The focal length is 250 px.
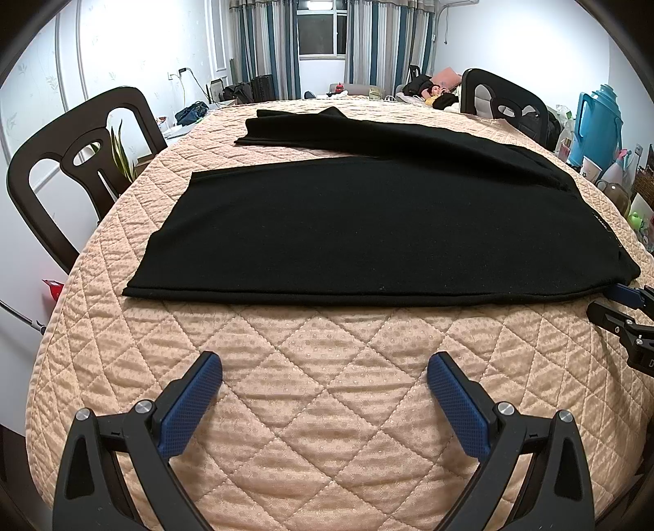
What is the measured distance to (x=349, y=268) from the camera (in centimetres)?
14.0

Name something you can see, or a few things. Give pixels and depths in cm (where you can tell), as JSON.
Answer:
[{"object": "blue jug", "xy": [597, 123]}, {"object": "black pants", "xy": [380, 229], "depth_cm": 16.1}, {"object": "dark chair", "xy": [78, 163]}]

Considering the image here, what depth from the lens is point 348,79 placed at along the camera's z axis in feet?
9.836

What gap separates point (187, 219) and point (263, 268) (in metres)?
0.087

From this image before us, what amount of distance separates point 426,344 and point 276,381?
7.3cm

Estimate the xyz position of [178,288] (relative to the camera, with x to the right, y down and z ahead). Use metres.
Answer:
(-0.085, 0.005, 0.130)

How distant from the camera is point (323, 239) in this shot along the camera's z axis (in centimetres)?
15.5

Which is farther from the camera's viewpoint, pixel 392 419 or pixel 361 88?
pixel 361 88

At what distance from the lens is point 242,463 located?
0.079 m

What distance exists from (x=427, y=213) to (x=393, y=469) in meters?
0.167

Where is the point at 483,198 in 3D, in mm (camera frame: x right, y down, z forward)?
(152, -78, 192)

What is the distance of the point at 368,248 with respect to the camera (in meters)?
0.150

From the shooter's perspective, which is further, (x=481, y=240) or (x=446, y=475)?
(x=481, y=240)

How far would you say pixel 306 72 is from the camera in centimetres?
289.9

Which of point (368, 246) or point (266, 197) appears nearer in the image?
point (368, 246)

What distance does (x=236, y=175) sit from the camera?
0.215 m

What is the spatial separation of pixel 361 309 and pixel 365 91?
12.082 ft

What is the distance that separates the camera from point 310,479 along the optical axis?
76 millimetres
